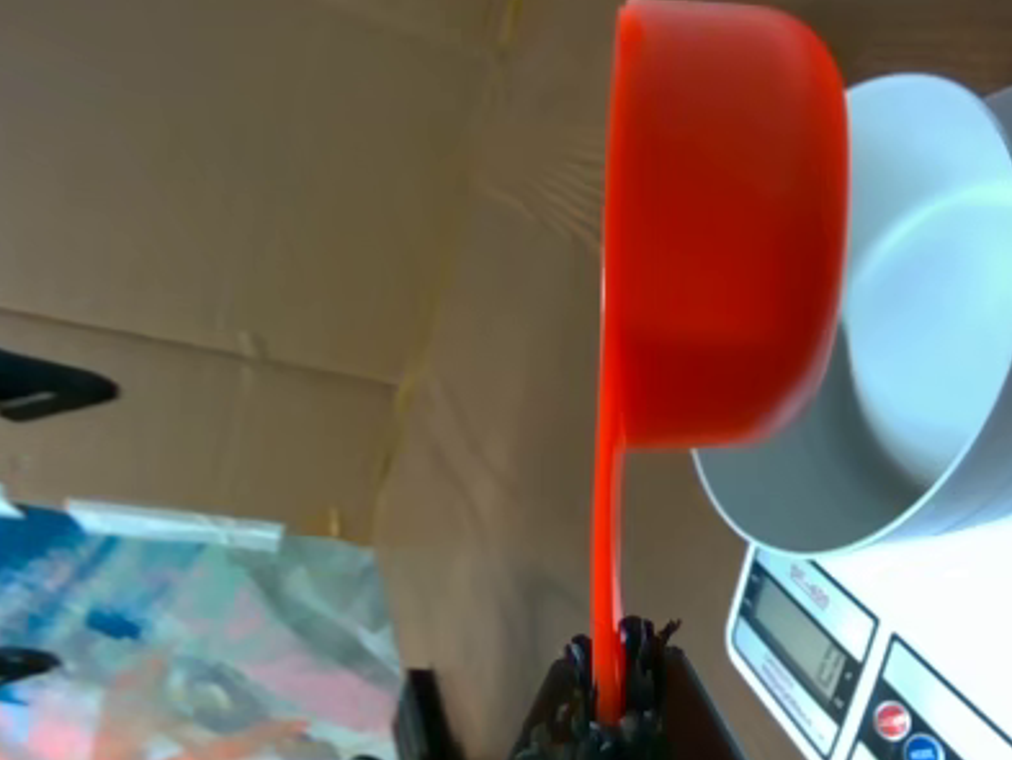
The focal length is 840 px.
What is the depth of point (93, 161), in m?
0.82
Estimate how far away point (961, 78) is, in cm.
29.4
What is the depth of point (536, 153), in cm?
72.7
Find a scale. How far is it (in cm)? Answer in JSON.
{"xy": [984, 665], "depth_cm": 21.9}
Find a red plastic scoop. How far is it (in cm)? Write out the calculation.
Pixel: (727, 186)
Endpoints: (602, 358), (823, 366)
Apparent span = √((823 − 602)² + (366 − 358)²) = 221 px
True span ≈ 3.0 cm
Depth = focal length × true span ÷ apparent span = 840 × 3.0 ÷ 221 = 11.4 cm
